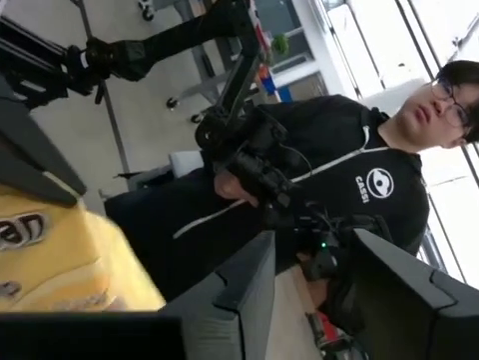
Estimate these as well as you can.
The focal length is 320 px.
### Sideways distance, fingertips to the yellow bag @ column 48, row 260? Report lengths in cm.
10 cm to the left.

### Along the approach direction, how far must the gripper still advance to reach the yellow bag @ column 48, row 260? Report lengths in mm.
6 mm.

